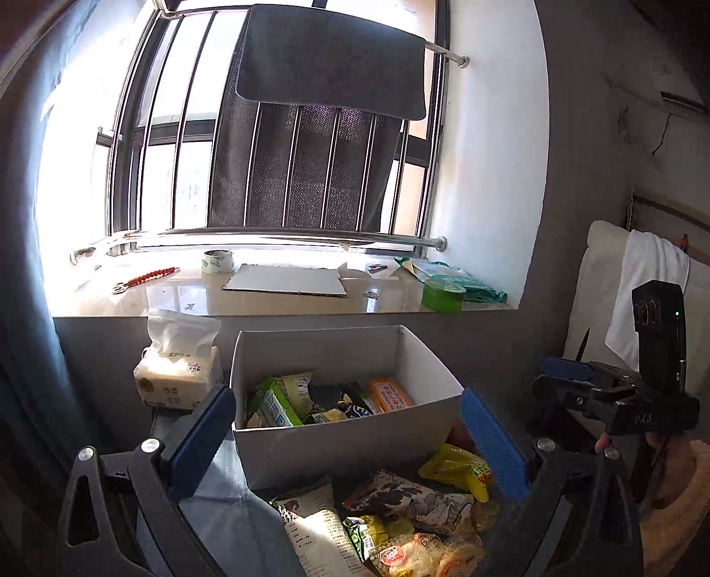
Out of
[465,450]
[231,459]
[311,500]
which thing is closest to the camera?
[311,500]

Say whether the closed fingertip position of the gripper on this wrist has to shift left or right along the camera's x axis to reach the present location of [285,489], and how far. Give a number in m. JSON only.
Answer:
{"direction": "left", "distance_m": 0.079}

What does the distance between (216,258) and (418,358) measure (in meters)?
0.54

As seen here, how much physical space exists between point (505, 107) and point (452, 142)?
0.30 metres

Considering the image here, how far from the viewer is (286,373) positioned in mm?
442

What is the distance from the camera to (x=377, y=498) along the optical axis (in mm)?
240

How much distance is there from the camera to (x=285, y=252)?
0.88 metres

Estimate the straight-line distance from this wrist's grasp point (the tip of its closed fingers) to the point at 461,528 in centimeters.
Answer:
25.5

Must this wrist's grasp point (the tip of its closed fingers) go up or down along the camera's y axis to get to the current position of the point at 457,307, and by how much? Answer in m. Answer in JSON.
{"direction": "up", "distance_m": 0.036}

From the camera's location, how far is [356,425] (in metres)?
0.27

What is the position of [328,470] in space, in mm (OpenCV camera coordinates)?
(-26, 199, 290)

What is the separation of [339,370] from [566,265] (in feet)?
2.66

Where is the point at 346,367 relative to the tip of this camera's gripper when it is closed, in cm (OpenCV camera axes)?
(-0.6, 7.2, 34.8)

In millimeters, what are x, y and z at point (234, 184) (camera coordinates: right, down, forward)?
(-357, -382, 735)

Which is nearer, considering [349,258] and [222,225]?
[222,225]

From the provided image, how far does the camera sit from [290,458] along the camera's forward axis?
26.1 cm

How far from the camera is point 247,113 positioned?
64.4 cm

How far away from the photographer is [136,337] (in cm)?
38.7

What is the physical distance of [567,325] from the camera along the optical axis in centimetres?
82.8

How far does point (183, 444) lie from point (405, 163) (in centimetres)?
108.8

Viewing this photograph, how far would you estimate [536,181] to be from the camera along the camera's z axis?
57.9 cm

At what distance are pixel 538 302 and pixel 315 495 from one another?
81.2 centimetres

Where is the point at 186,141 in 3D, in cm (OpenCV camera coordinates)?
(-53.2, -54.1, 64.7)

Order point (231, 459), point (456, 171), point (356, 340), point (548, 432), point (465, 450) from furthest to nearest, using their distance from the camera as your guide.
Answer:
point (548, 432) > point (456, 171) > point (356, 340) > point (465, 450) > point (231, 459)

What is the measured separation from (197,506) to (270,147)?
0.89 metres

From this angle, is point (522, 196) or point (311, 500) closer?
point (311, 500)

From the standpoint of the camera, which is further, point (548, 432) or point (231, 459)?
point (548, 432)
